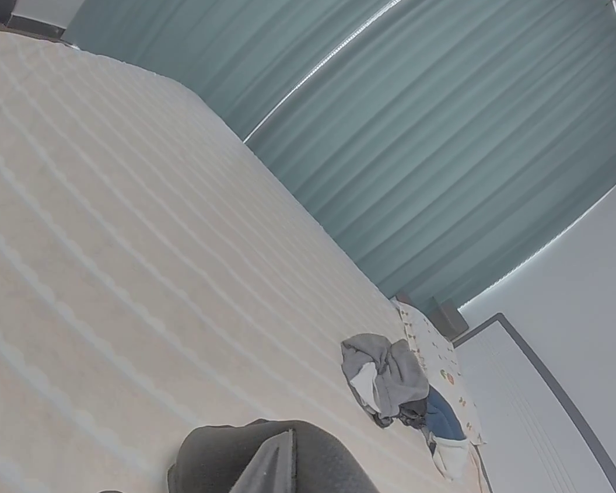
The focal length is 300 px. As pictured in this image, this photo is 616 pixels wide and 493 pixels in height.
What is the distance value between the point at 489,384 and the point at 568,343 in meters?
0.41

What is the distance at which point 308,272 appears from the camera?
2.904 ft

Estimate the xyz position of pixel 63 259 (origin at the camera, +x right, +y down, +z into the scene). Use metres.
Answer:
(-0.281, 0.008, 0.288)

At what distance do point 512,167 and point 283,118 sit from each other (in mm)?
1347

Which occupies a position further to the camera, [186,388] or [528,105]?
[528,105]

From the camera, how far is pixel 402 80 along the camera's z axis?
1.51 meters

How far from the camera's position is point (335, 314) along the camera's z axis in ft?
2.72

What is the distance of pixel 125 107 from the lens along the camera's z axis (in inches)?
26.38

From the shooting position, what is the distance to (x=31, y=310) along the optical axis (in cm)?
22.3

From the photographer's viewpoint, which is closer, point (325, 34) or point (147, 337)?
point (147, 337)

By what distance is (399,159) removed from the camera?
5.408 ft

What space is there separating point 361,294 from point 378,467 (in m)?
0.77

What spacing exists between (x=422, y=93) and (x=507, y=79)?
0.51 metres

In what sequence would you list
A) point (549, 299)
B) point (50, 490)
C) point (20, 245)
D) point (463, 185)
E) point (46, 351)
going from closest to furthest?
1. point (50, 490)
2. point (46, 351)
3. point (20, 245)
4. point (549, 299)
5. point (463, 185)

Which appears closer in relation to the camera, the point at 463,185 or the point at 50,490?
the point at 50,490

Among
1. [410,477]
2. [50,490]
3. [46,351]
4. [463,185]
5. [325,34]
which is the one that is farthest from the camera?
[463,185]

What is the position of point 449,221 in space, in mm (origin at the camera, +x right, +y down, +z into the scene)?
(840, -162, 1723)

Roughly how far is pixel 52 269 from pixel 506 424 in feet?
4.81

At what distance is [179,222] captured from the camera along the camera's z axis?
1.757 feet

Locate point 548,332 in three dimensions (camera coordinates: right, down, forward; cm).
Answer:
(116.2, 37.8, 119.1)

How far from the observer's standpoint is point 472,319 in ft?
5.50

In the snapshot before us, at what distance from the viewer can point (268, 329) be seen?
20.56 inches

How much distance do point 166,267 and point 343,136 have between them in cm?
143.3
